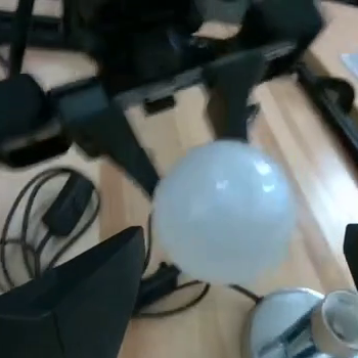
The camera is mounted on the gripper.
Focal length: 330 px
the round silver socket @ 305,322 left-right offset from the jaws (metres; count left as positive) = -0.05
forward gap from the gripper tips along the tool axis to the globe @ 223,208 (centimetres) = 2
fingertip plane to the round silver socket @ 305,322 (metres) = 0.09
